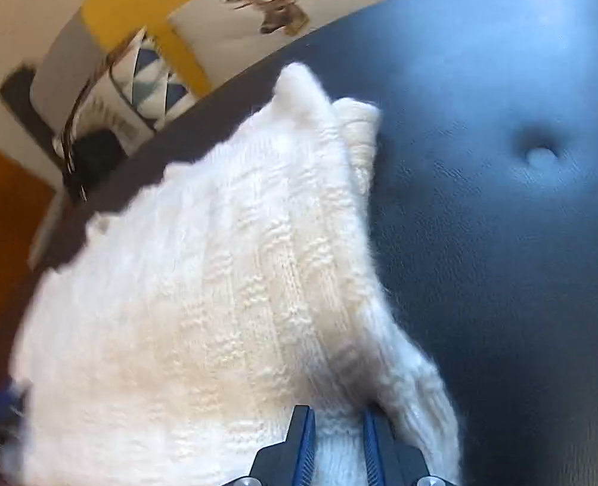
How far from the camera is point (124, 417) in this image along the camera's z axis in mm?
169

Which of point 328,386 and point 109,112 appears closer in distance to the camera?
point 328,386

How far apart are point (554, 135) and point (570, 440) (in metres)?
0.138

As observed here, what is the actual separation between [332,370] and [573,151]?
0.481 feet

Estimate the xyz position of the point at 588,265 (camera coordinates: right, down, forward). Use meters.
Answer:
(0.106, 0.003, 0.105)

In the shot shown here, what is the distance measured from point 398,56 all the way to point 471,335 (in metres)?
0.214

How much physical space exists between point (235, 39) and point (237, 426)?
80.0 centimetres

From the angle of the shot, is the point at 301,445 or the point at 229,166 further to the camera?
the point at 229,166

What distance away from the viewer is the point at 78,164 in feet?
2.816

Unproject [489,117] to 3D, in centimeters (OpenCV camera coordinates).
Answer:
(9.6, -7.0, 16.7)

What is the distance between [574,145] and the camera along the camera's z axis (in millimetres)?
134

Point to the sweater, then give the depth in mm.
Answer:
(205, 307), 160 mm

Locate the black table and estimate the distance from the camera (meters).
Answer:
[587,259], 0.106 meters

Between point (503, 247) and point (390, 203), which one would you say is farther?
point (390, 203)

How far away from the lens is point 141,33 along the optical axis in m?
0.751

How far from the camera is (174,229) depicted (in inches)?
8.50

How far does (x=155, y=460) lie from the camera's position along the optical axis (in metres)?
0.142

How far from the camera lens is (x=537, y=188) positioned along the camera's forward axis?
132 millimetres

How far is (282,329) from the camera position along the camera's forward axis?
0.131 m
